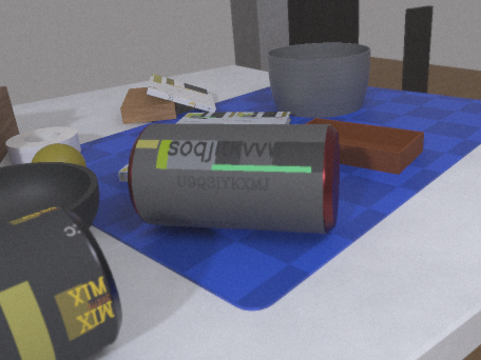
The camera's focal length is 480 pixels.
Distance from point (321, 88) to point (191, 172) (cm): 27 centimeters
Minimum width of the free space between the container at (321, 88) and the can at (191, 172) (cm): 20 centimeters
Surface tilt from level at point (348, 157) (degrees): 90°
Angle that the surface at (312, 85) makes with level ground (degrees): 85°
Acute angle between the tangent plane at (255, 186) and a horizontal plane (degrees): 76°
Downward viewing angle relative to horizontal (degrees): 23°
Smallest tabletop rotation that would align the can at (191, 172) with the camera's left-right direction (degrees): 15°
